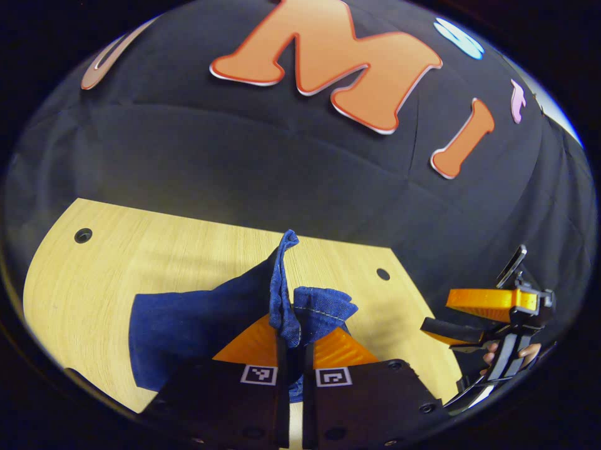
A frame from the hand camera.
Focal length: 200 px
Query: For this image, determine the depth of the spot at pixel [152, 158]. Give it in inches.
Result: 12.7 inches
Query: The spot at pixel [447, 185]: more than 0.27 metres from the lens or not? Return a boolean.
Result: True
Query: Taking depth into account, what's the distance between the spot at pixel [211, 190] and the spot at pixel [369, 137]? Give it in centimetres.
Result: 38.1 centimetres
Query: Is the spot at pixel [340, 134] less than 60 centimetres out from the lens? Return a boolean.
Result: True
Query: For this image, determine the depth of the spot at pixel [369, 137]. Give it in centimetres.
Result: 36.9 centimetres
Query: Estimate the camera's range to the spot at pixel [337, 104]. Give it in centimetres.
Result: 30.6 centimetres
